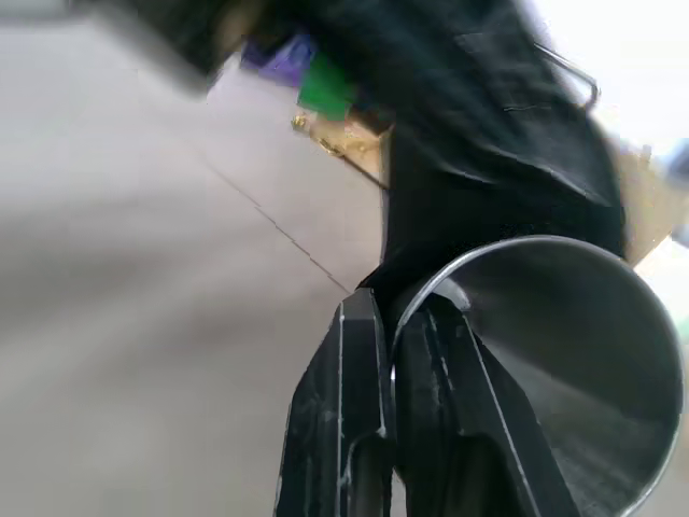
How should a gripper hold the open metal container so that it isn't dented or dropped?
Pinch its rim or wall firmly but gently, and keep it steady while moving.
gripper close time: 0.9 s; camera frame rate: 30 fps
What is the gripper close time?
The gripper close time is 0.9 s.
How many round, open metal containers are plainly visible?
There is one.
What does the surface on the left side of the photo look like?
A plain, pale grey surface
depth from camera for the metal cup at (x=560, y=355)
I'd estimate 4.0 in.
